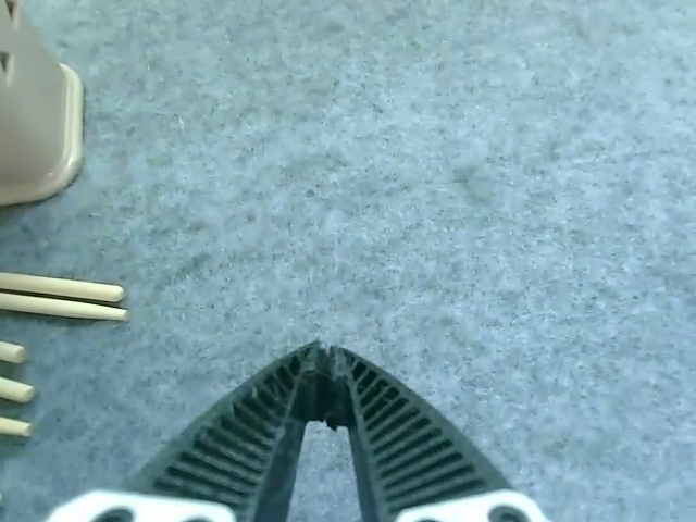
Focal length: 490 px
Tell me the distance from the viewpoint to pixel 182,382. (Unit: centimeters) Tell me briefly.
About 16.5 centimetres from the camera.

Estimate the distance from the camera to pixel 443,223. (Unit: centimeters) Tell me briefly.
Approximately 19.3 centimetres.

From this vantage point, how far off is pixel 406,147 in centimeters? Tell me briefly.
Depth: 20.9 centimetres.

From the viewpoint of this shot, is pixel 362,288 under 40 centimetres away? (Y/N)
Y

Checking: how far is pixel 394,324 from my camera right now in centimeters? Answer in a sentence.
It's 17.5 centimetres away.

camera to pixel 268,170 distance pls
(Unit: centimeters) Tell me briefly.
20.3 centimetres, roughly.

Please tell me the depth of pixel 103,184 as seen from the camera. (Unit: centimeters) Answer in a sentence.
I'd estimate 19.8 centimetres.

